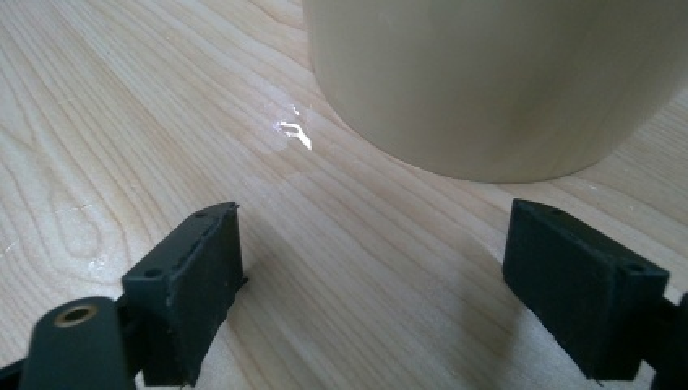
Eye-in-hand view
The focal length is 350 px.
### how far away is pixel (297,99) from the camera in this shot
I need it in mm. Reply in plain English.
Roughly 136 millimetres from the viewpoint.

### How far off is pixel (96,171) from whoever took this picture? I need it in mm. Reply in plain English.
The depth is 120 millimetres.

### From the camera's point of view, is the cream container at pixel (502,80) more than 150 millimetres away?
No.

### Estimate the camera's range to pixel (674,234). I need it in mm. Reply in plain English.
Around 109 millimetres.

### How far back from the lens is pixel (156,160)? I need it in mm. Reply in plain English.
Around 123 millimetres.

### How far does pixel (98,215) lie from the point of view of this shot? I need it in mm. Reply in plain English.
About 112 millimetres from the camera.

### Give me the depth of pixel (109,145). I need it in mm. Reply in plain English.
Close to 126 millimetres.

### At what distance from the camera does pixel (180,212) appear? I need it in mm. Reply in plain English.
Close to 113 millimetres.

